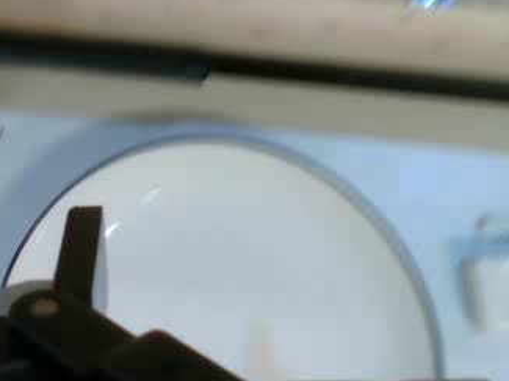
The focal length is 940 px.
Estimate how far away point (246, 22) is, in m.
0.34
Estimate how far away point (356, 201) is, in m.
0.41
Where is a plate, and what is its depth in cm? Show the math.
Position in the image: (246, 254)
Edge pixels: (72, 188), (435, 338)
Apparent size = √((435 − 72)² + (338 − 188)²) = 393 px
True size ≈ 16.6 cm
Depth = focal length × true size ÷ apparent size = 940 × 16.6 ÷ 393 = 39.7 cm
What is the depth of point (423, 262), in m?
0.41
